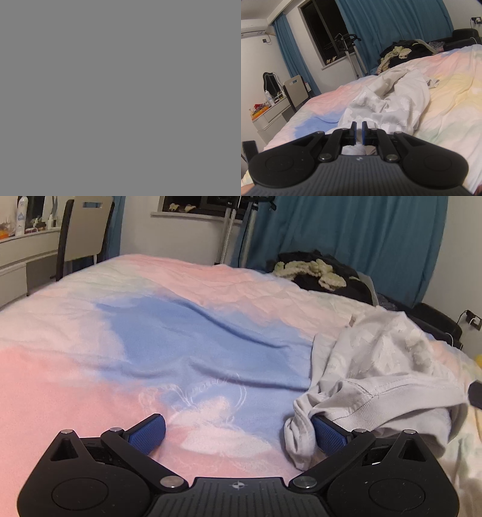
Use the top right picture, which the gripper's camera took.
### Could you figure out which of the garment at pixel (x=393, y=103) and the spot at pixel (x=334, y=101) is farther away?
The spot at pixel (x=334, y=101)

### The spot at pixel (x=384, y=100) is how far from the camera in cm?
24.4 cm

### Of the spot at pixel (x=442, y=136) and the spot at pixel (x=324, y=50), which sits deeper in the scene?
The spot at pixel (x=324, y=50)

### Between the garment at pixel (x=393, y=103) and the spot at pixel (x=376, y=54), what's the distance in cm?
150.1 cm

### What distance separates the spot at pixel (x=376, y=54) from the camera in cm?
157.6 cm

